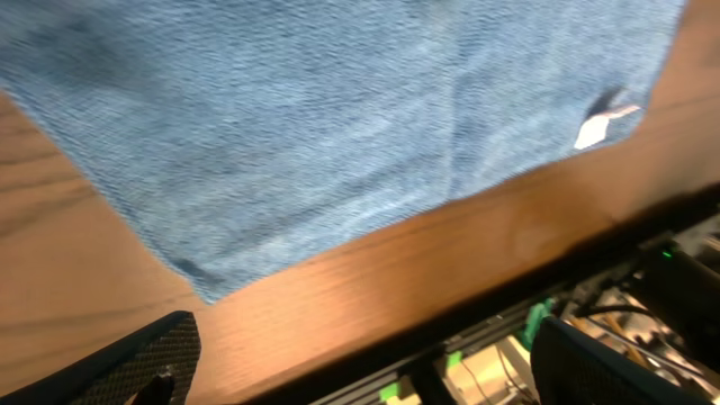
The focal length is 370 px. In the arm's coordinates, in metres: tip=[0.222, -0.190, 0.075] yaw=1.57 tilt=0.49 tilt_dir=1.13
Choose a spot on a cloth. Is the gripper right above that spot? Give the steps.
Cloth: pixel (271, 124)
Where the gripper would land: (274, 169)
Gap right in the picture ~ 0.002 m
Gap up in the picture ~ 0.022 m
Picture right, in the arm's axes = (cos(yaw), sin(yaw)) = (cos(1.57), sin(1.57)) = (0.001, 1.000)
Picture up, in the arm's axes = (-sin(yaw), cos(yaw)) = (-1.000, 0.001)
Move = gap right * picture right + gap up * picture up = 0.002 * (0.001, 1.000) + 0.022 * (-1.000, 0.001) = (-0.022, 0.002) m
Target = tip + move = (0.222, -0.190) + (-0.022, 0.002) = (0.200, -0.188) m
Length of the move = sqrt((-0.022)**2 + 0.002**2) = 0.022 m
Lined up (within 0.02 m)? 0.022 >= 0.02, so no
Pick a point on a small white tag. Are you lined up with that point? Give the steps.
Small white tag: pixel (593, 129)
Where the gripper would land: (274, 169)
Gap right in the picture ~ 0.205 m
Gap up in the picture ~ -0.019 m, after correcting for the viewing angle (in raw pixels, the point is above the landing spot)
Picture right, in the arm's axes = (cos(yaw), sin(yaw)) = (cos(1.57), sin(1.57)) = (0.001, 1.000)
Picture up, in the arm's axes = (-sin(yaw), cos(yaw)) = (-1.000, 0.001)
Move = gap right * picture right + gap up * picture up = 0.205 * (0.001, 1.000) + (-0.019) * (-1.000, 0.001) = (0.019, 0.205) m
Target = tip + move = (0.222, -0.190) + (0.019, 0.205) = (0.241, 0.015) m
Length of the move = sqrt(0.019**2 + 0.205**2) = 0.206 m
Lined up (within 0.02 m)? 0.206 >= 0.02, so no
